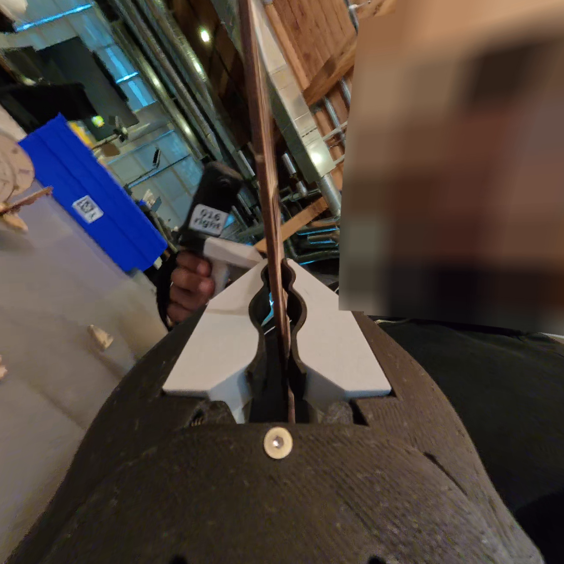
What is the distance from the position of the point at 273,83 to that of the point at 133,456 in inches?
124.24

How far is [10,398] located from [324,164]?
310.4 centimetres

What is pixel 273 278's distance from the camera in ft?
0.33

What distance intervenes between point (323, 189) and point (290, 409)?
311.8cm

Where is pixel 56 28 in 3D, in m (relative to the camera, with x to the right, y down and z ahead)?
(-4.271, -4.811, 4.489)

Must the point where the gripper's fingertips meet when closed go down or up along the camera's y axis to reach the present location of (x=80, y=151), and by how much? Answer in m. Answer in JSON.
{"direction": "up", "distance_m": 0.223}

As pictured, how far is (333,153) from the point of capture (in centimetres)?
339.9

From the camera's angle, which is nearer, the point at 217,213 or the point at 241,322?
the point at 241,322

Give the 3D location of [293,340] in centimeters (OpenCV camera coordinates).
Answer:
(0.4, 2.0, 7.9)

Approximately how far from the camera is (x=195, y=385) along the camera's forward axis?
2.57 inches

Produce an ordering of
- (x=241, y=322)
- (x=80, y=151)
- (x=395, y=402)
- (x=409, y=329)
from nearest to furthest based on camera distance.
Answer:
(x=395, y=402) < (x=241, y=322) < (x=409, y=329) < (x=80, y=151)

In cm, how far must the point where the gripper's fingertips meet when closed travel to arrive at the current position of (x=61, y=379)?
17.4

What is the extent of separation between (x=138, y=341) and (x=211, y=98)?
17.481 ft

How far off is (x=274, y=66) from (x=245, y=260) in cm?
313.0

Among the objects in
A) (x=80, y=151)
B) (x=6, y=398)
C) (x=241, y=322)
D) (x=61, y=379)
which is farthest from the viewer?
(x=80, y=151)

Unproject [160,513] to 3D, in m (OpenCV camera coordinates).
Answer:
(-0.021, 0.040, 0.041)

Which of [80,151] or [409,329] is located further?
[80,151]

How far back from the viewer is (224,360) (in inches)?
2.85

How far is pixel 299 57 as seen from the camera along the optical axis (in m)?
3.01

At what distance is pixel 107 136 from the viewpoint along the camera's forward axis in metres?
4.36

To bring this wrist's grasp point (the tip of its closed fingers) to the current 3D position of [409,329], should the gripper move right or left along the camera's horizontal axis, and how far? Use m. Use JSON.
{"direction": "right", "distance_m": 0.157}

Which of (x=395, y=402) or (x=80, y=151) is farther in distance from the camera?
(x=80, y=151)

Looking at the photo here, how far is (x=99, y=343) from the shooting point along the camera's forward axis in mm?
232

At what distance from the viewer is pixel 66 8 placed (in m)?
4.63

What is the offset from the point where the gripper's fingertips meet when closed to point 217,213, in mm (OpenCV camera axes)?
(-80, -69, 139)

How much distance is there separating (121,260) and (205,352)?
52.8 centimetres

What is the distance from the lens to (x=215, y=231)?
0.993 feet
